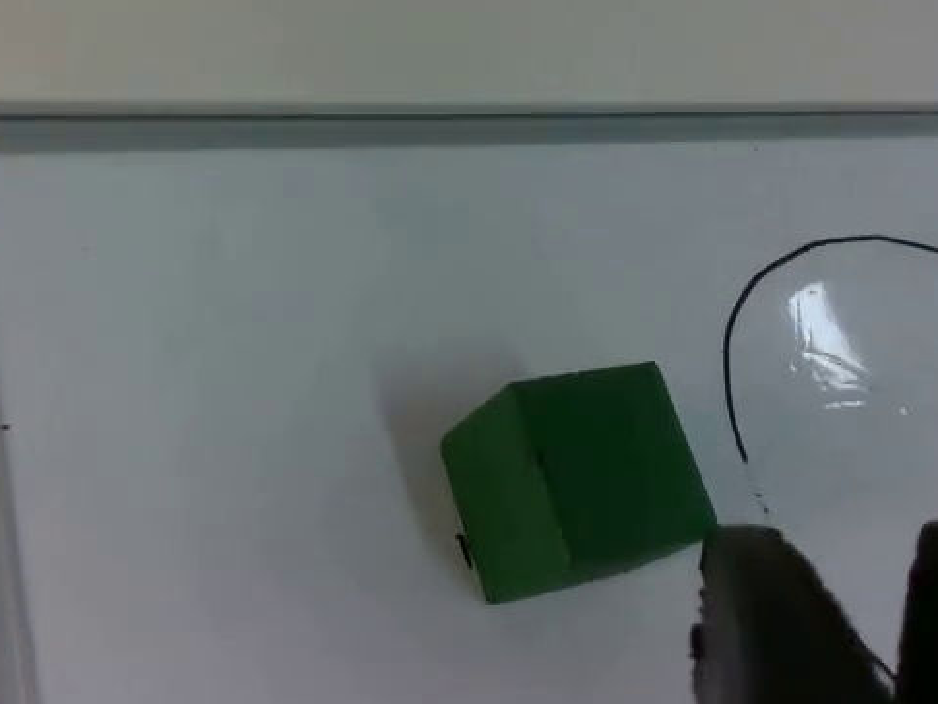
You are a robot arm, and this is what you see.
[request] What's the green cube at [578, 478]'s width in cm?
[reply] About 6.7 centimeters.
